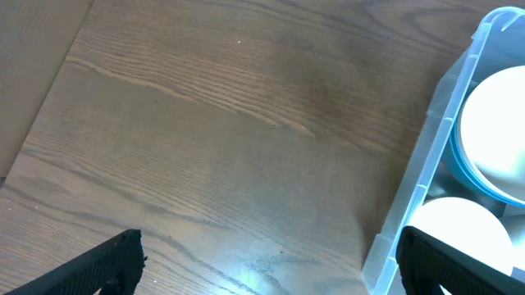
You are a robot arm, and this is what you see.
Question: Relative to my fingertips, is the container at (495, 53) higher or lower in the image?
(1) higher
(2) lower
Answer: (1)

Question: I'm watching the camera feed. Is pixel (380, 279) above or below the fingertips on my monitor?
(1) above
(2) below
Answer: (2)

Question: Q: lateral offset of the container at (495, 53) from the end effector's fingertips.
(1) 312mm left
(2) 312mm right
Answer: (2)

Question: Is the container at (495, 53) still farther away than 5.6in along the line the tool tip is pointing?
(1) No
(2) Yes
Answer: (2)

